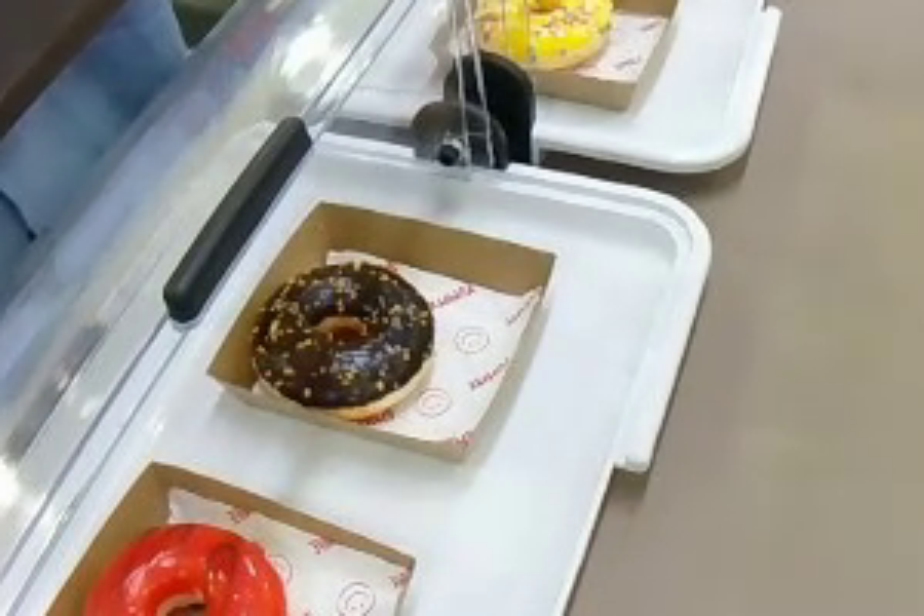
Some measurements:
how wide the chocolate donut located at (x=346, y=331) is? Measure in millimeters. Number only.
90
